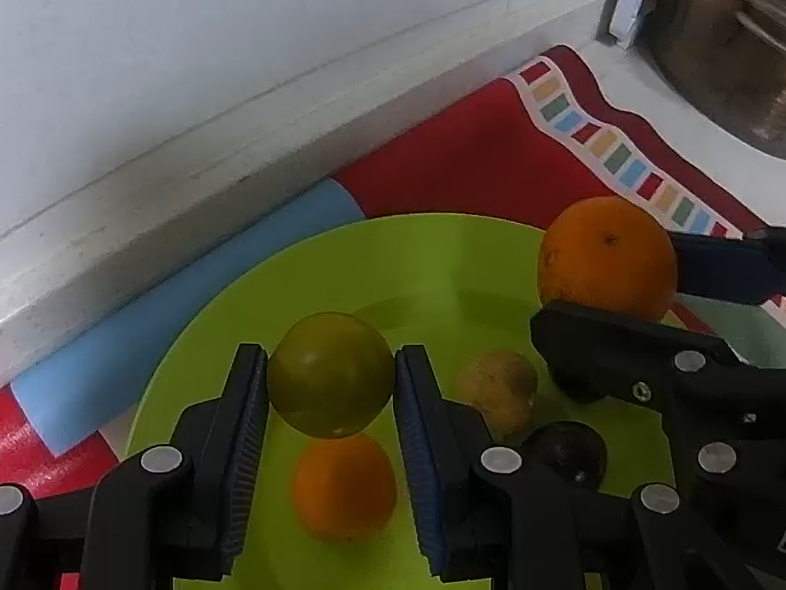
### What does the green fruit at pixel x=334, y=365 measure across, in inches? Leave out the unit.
1.0

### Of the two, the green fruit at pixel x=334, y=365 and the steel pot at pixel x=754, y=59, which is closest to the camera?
green fruit

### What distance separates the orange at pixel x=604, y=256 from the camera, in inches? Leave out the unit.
4.8

